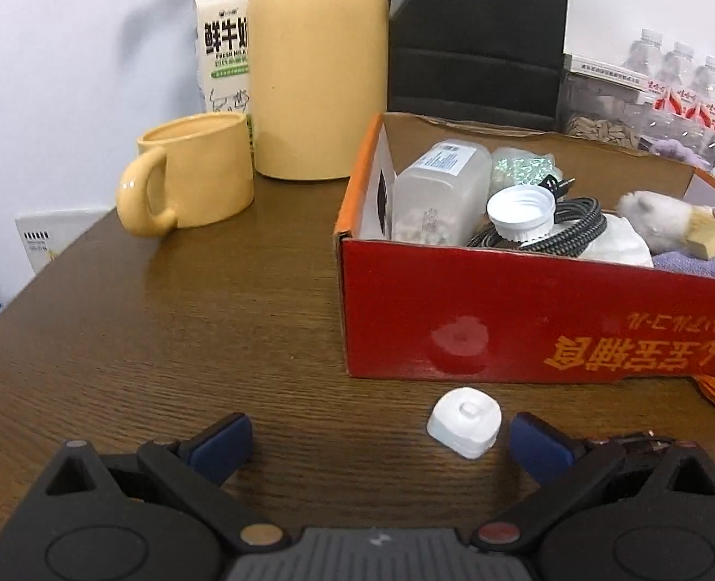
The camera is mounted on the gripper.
For this image, determine the depth of the surface at (x=284, y=245).
a. 0.57 metres
b. 0.14 metres
c. 0.07 metres
d. 0.28 metres
Answer:
d. 0.28 metres
For this image, determine the depth of the surface at (x=665, y=432).
a. 0.29 metres
b. 0.14 metres
c. 0.58 metres
Answer:
b. 0.14 metres
For this image, determine the depth of the surface at (x=317, y=49).
a. 0.31 metres
b. 0.22 metres
c. 0.15 metres
Answer:
a. 0.31 metres
